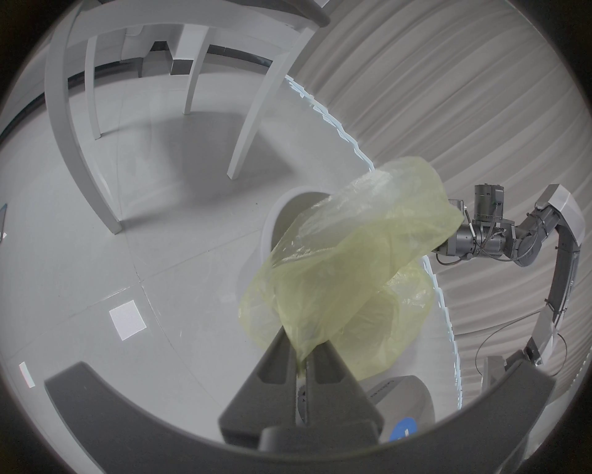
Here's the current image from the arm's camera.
Note to self: check how much farther pixel (345, 108) is from the camera than pixel (181, 162). Report lengths in cm.
Answer: Approx. 75.4 cm
Note to self: check how much farther pixel (342, 118) is from the camera than pixel (237, 151). Report lengths in cm.
Answer: Approx. 82.7 cm
Note to self: check how much farther pixel (342, 117) is from the camera than pixel (398, 143). Report lengths in cm.
Answer: Approx. 19.1 cm
distance from camera to pixel (367, 98)? Report lengths in cm.
Answer: Approx. 97.0 cm
Please give distance of pixel (345, 108) from pixel (398, 143). Report lengths in cm.
Answer: Approx. 55.9 cm
Pixel (342, 117) and pixel (181, 162): distance? Report lengths in cm.
Answer: Approx. 139.2 cm
